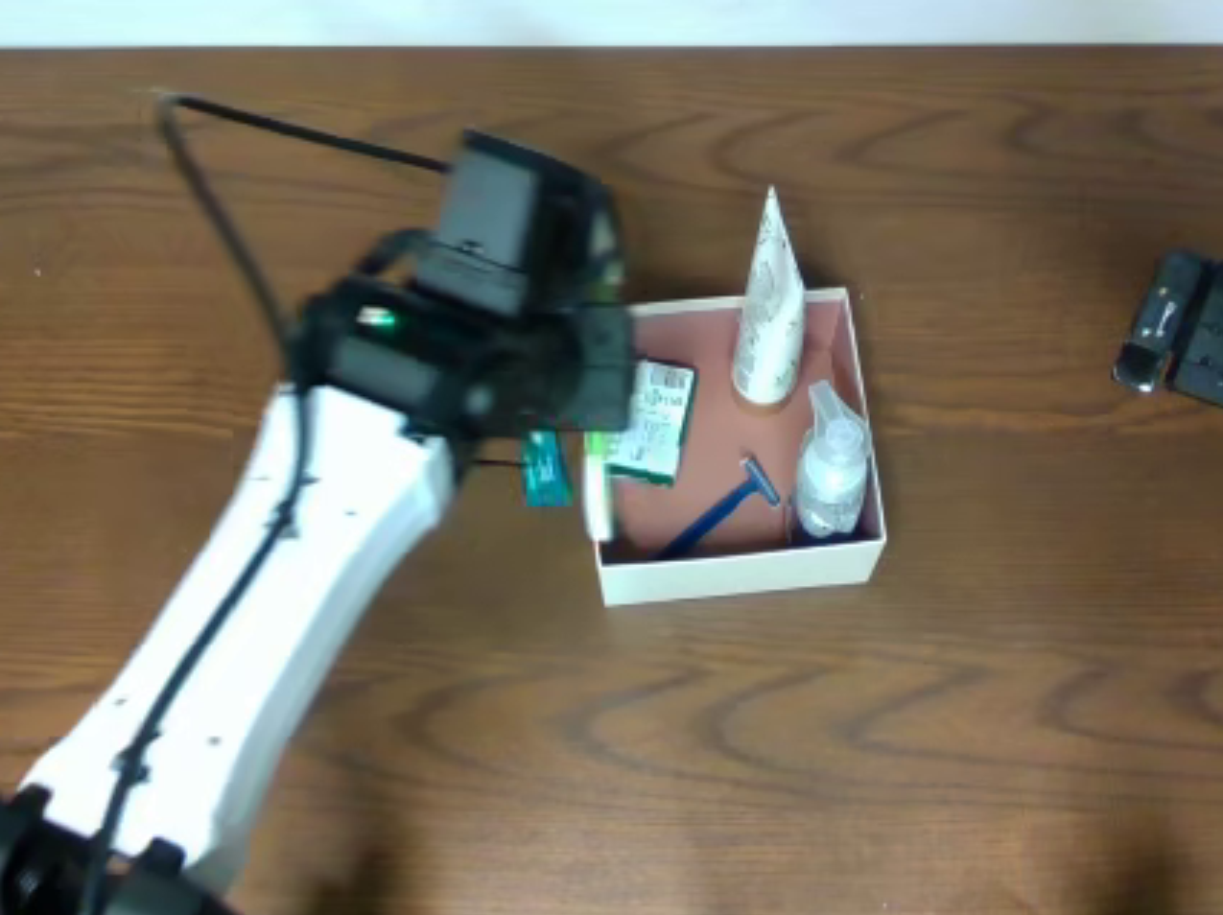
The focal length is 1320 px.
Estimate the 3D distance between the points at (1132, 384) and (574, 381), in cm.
27.5
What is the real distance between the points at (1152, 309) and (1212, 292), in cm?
3.0
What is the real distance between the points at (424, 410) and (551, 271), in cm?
11.8
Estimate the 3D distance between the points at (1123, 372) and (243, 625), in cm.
43.4
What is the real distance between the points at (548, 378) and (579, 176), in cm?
9.9
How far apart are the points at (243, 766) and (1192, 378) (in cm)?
45.5
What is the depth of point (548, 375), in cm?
62.0
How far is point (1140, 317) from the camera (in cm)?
63.7
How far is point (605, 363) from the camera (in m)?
0.67
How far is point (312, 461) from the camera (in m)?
0.48
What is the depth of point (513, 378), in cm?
53.5
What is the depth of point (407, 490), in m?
0.48
